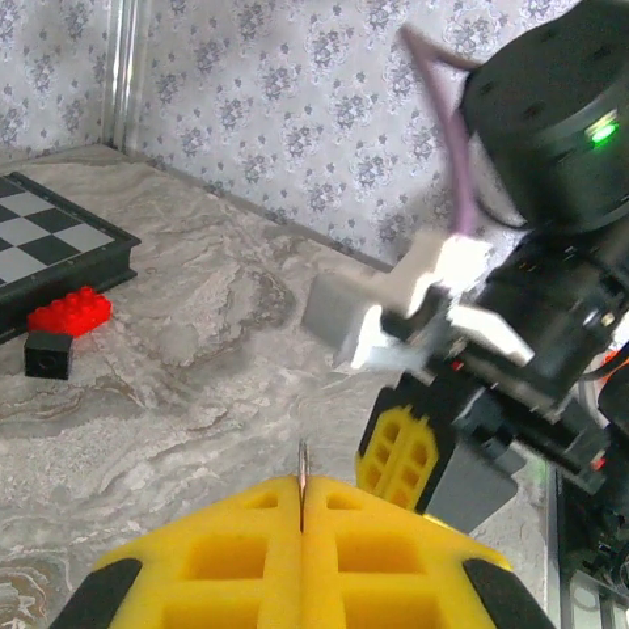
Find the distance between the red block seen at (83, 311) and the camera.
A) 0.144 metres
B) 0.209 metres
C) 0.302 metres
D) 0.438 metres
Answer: D)
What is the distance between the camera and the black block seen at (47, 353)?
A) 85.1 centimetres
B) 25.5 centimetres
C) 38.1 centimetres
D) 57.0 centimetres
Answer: C)
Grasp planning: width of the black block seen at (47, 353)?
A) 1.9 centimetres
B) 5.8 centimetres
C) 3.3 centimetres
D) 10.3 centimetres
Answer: C)
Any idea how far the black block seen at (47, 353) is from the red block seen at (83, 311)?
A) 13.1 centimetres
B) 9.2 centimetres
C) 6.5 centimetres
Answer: C)
